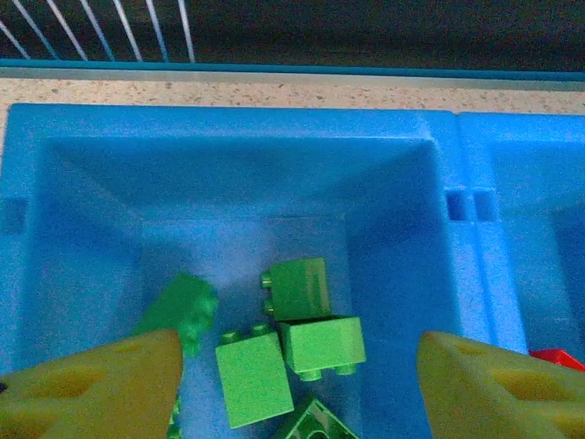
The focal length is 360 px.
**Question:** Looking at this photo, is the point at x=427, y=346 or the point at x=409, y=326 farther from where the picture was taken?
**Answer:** the point at x=409, y=326

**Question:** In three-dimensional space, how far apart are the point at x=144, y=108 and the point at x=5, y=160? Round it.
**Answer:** roughly 4 cm

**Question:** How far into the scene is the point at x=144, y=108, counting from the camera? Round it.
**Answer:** roughly 12 cm

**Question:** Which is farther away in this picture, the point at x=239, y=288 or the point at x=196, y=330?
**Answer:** the point at x=239, y=288

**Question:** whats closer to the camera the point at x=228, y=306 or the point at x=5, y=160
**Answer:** the point at x=5, y=160

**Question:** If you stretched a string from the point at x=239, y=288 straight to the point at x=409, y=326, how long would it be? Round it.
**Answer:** roughly 10 cm

